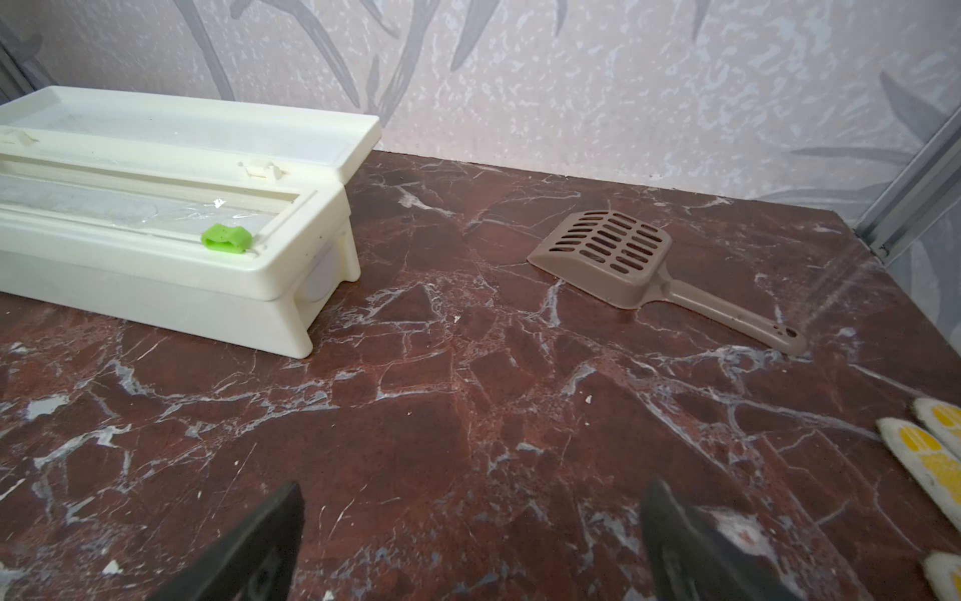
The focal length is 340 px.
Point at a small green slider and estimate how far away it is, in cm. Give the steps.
Position in the image: (221, 239)
Opposite edges: (200, 235), (252, 241)
Size in pixels = sqrt((252 - 200)**2 + (241 - 235)**2) = 52 px
True size ~ 2.6 cm
Distance from the camera = focal length * true size / size in pixels = 340 * 2.6 / 52 = 17.0 cm
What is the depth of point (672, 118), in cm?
36.0
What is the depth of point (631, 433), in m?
0.19
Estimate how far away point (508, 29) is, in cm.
35.0
